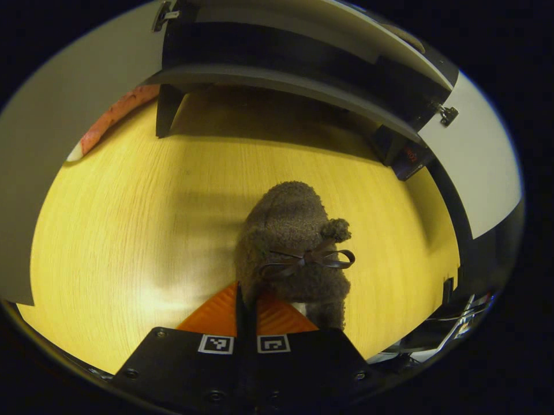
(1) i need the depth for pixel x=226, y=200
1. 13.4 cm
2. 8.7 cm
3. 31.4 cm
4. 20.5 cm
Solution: 4
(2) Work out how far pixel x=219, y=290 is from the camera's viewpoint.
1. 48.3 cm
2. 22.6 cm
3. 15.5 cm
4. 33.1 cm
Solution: 3
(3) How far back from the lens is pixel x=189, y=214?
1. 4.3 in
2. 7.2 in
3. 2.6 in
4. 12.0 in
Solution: 2
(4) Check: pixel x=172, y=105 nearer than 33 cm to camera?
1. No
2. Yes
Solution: 2
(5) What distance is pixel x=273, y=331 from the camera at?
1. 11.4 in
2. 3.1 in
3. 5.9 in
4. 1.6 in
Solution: 2
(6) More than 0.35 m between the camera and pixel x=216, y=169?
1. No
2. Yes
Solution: 1
